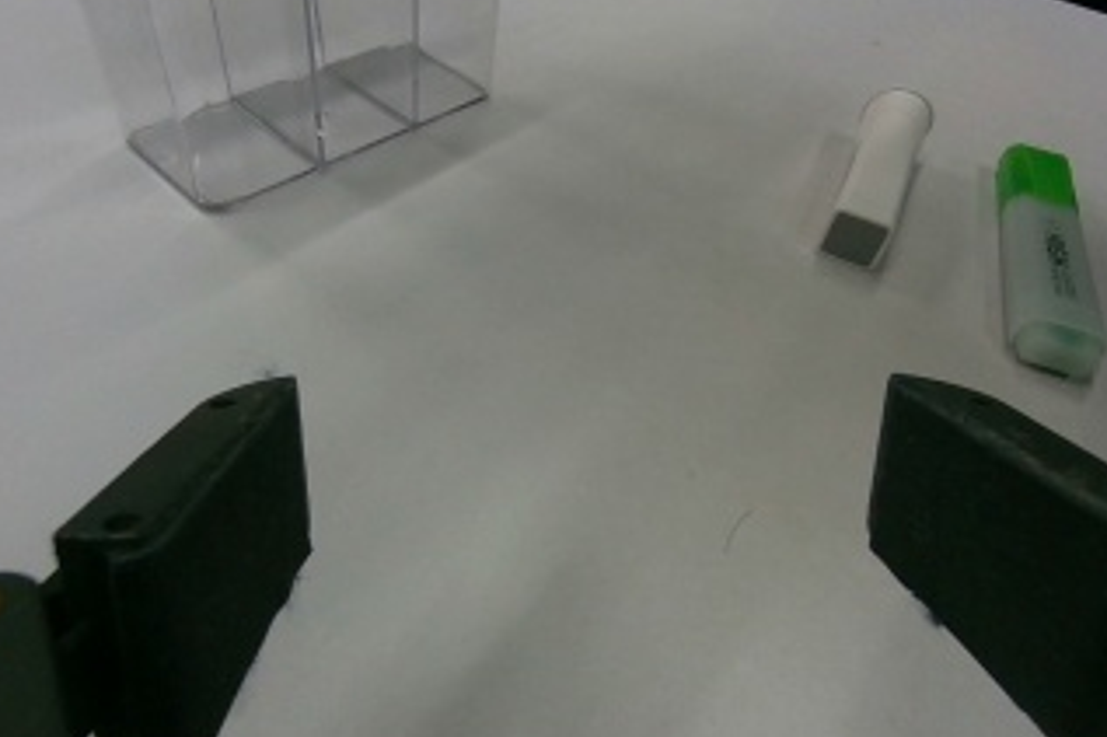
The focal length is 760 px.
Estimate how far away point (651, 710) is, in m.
0.151
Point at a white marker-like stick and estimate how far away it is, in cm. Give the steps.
Pixel: (878, 176)
Edges: (849, 167), (909, 187)
Apparent size = √((909 − 849)² + (187 − 167)²) = 63 px
Physical size ≈ 2.1 cm
Depth = focal length × physical size / apparent size = 760 × 2.1 / 63 = 25.3 cm
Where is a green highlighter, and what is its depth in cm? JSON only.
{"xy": [1049, 260], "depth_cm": 24.6}
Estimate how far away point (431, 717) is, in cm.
14.6
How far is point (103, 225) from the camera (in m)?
0.231
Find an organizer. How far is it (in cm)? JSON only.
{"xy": [298, 64], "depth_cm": 22.8}
